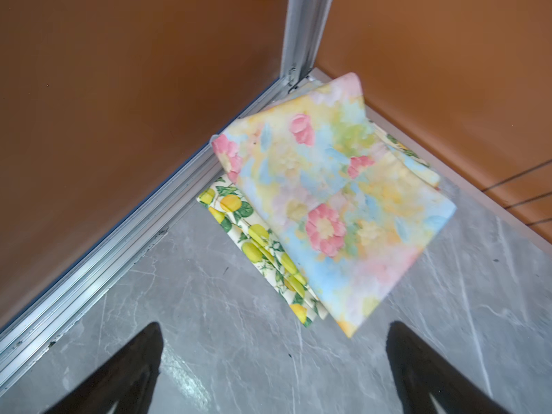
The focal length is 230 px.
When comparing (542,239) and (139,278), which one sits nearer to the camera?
(139,278)

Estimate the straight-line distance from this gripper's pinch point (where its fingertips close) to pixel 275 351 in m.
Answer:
0.166

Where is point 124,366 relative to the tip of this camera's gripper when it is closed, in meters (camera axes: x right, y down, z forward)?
(-0.046, -0.005, -0.026)

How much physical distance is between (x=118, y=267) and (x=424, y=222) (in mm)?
325

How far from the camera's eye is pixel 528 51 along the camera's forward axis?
0.715ft

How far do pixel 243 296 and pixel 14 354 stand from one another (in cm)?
21.4

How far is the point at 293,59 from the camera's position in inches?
13.90

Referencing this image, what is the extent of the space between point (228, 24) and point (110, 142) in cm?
15.3

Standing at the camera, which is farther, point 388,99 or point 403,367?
point 388,99

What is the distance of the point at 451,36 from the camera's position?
0.247 m

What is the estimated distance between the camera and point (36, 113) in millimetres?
144

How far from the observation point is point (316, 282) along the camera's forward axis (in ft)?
0.721

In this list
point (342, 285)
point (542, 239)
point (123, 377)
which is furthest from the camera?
point (542, 239)

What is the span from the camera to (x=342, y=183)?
0.252 meters

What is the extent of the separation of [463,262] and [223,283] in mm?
289

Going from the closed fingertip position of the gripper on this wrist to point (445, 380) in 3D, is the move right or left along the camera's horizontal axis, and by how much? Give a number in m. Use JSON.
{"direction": "right", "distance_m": 0.049}

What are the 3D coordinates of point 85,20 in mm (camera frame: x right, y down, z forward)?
(-113, -105, 137)

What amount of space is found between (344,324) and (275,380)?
0.279 feet

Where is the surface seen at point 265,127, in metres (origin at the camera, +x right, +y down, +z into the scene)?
(-0.010, -0.074, 0.230)

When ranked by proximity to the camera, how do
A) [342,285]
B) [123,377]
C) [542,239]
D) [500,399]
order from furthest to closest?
[542,239] > [500,399] > [342,285] > [123,377]

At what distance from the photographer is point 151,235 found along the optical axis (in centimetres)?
26.1

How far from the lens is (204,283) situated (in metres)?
0.249

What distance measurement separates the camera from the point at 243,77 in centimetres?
29.8

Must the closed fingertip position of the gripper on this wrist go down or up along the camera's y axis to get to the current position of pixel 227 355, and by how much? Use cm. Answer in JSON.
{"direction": "down", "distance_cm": 8.9}

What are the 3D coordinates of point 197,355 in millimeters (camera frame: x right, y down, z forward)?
(-76, 136, 229)

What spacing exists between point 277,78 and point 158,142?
0.704ft

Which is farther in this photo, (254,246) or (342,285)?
(254,246)
